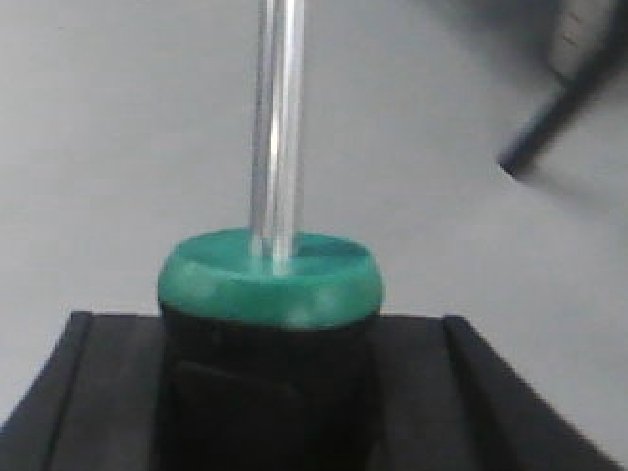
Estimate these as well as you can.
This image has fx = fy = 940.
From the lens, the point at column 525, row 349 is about 1.33 m away.
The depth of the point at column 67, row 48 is 1.66 m.
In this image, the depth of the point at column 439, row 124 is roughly 1.57 m.
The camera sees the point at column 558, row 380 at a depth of 1.30 m.
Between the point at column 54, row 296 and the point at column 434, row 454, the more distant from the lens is the point at column 54, row 296.
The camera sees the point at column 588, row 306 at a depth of 1.37 m.
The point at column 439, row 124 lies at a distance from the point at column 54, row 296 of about 0.67 m.
